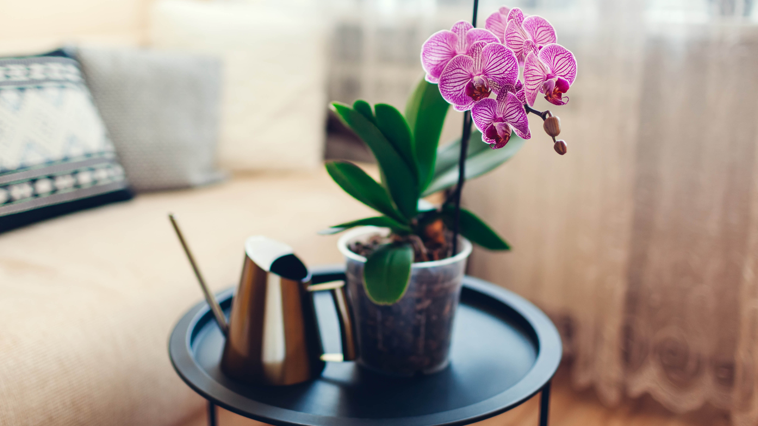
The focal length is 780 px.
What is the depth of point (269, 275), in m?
0.674
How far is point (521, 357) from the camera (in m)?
0.762
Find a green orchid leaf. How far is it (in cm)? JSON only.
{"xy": [385, 160], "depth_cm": 69.2}
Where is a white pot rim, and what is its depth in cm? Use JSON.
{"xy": [417, 264], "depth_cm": 68.0}
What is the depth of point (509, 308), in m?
0.844
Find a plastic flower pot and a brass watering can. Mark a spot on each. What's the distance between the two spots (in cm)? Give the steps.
Plastic flower pot: pixel (408, 316), depth ≈ 69.6 cm
Brass watering can: pixel (280, 319), depth ≈ 67.8 cm
Difference in the image plane ≈ 11.2 cm
Depth difference = 69.6 - 67.8 = 1.8 cm
Total distance = √(difference in the image plane² + depth difference²) = √(11.2² + 1.8²) = 11.3 cm
